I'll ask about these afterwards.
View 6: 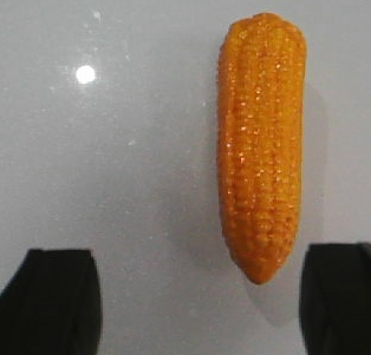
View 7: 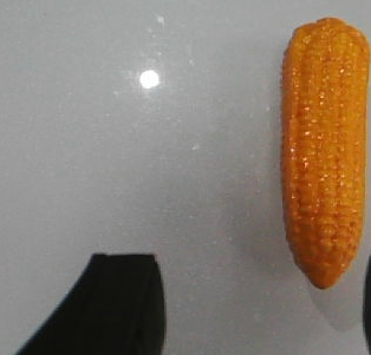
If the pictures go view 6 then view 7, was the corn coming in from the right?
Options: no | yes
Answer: no
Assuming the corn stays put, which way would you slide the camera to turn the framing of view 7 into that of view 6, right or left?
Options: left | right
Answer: right
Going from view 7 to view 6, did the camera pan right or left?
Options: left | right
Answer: right
